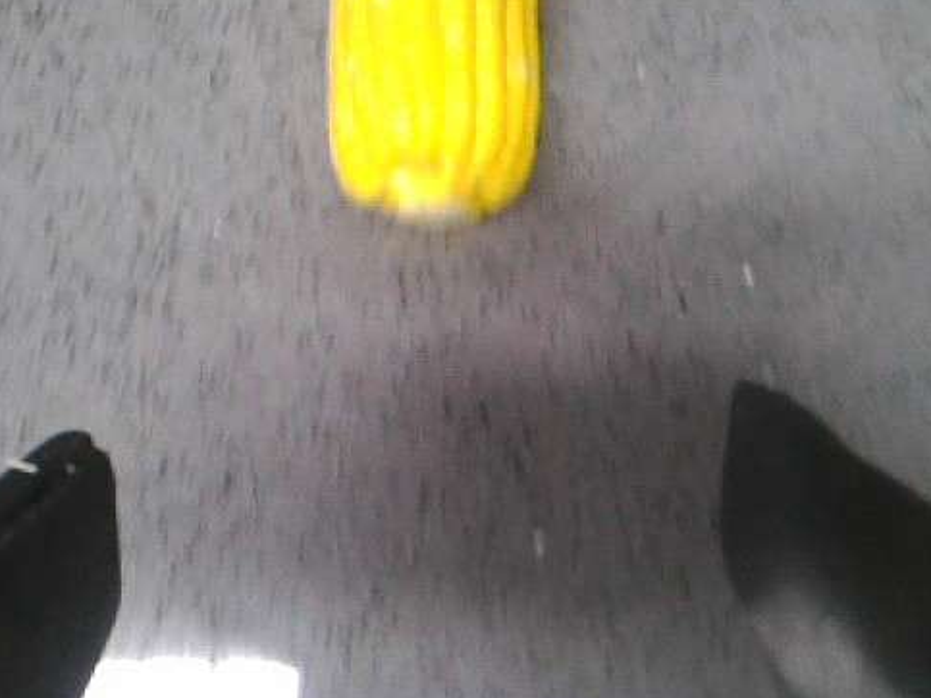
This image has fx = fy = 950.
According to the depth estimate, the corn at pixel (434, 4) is 9 in from the camera.
